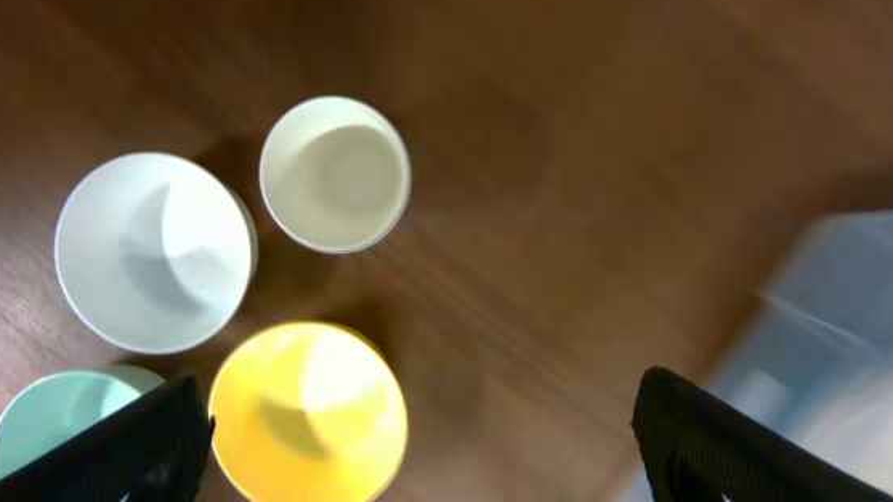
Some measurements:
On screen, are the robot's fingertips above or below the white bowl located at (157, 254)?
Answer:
below
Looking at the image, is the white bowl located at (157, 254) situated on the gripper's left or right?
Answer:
left
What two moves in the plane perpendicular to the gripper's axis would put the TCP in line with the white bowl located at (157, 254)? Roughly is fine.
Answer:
left 19 centimeters and down 11 centimeters
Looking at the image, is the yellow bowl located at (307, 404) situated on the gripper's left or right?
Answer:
left
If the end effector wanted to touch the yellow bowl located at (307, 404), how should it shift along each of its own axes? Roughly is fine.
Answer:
left 8 centimeters, down 20 centimeters and forward 19 centimeters
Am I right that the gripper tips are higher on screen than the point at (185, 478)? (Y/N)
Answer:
Y
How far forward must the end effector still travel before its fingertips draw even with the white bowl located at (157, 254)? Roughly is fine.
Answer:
24 centimeters
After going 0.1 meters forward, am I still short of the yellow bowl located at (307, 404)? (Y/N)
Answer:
Y
